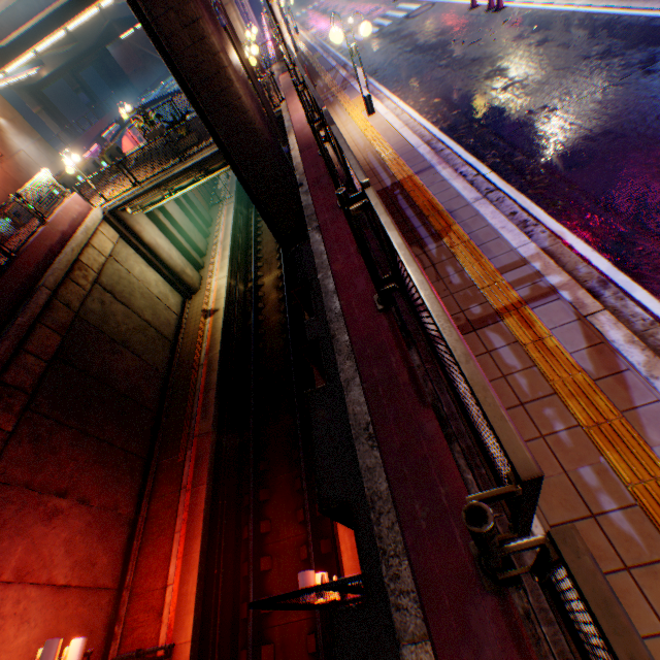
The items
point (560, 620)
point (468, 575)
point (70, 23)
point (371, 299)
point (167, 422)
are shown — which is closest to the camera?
point (560, 620)

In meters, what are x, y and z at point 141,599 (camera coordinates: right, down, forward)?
(-5.61, 8.04, 9.84)

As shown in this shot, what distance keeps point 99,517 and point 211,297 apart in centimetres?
1149

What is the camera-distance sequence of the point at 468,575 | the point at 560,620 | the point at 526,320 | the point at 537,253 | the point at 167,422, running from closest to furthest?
the point at 560,620 → the point at 468,575 → the point at 526,320 → the point at 537,253 → the point at 167,422

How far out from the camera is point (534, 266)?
13.9ft

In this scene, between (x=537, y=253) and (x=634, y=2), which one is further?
(x=634, y=2)

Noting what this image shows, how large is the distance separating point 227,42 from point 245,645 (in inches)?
714

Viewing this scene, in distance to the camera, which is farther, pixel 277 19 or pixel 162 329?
pixel 162 329

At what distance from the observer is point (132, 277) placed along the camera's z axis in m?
15.9

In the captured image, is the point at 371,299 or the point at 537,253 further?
the point at 537,253

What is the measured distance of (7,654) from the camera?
736 cm

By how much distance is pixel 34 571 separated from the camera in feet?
27.4

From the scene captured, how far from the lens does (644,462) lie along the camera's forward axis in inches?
105

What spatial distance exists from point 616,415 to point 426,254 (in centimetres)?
313

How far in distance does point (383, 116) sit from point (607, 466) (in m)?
9.71

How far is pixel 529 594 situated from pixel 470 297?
3.07m

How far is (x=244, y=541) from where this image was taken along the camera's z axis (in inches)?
430

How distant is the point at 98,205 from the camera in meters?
15.4

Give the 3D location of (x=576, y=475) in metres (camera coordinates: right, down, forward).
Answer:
(2.09, 1.24, 2.79)

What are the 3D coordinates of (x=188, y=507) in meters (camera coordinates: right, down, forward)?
(-4.77, 5.99, 11.11)

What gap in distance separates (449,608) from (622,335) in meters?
3.11

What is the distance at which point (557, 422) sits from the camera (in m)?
3.09

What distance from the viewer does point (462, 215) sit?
17.7ft
